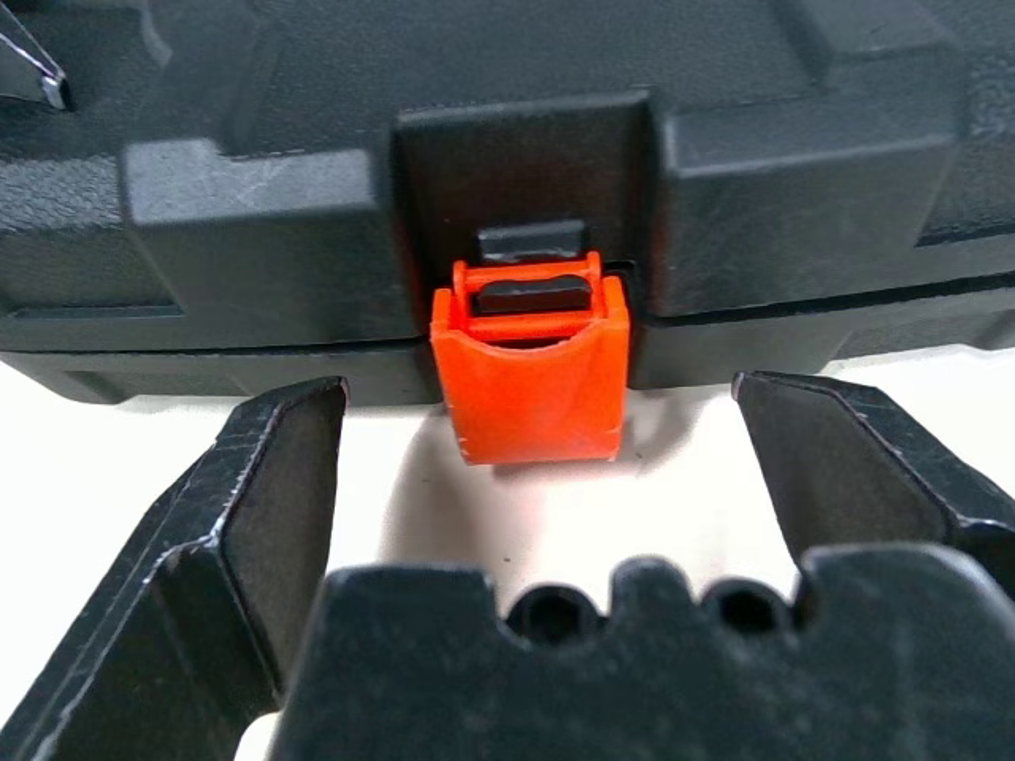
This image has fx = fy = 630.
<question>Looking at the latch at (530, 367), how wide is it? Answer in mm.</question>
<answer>28 mm</answer>
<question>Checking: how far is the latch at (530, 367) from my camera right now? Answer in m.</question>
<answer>0.086 m</answer>
